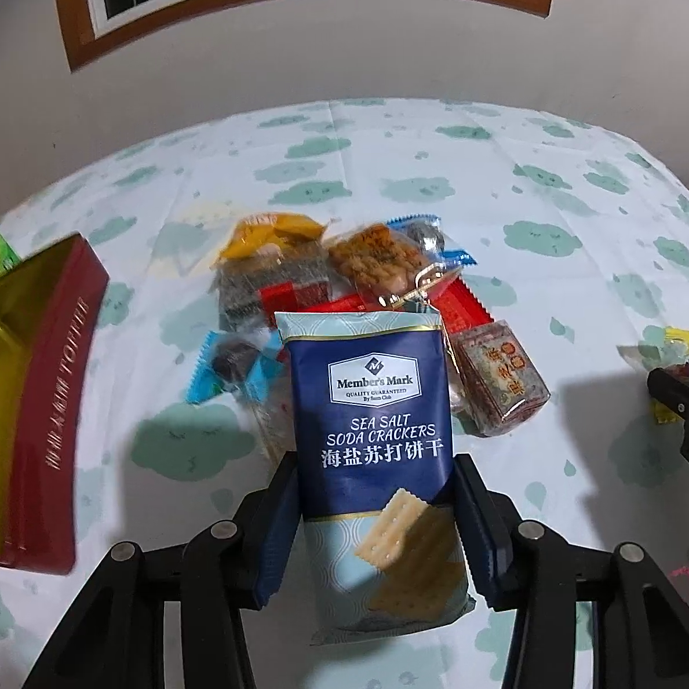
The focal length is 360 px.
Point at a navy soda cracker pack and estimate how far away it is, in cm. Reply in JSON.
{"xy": [372, 412], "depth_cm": 10.3}
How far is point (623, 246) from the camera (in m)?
0.256
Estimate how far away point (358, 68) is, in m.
0.800
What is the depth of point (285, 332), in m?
0.109
